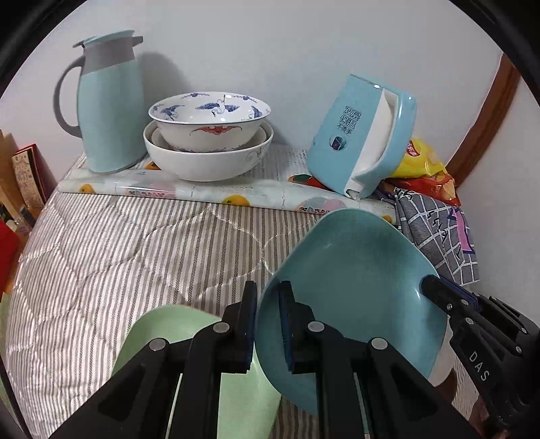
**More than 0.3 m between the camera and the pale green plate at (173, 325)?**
No

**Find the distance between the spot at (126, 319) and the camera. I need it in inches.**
It's roughly 6.7 in from the lens.

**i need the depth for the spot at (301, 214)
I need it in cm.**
30.1 cm, roughly.

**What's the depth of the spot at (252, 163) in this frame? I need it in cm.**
Approximately 26.2 cm.

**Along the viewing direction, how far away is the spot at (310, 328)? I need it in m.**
It's roughly 0.075 m from the lens.

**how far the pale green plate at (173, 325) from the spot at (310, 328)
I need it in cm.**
~14.7 cm

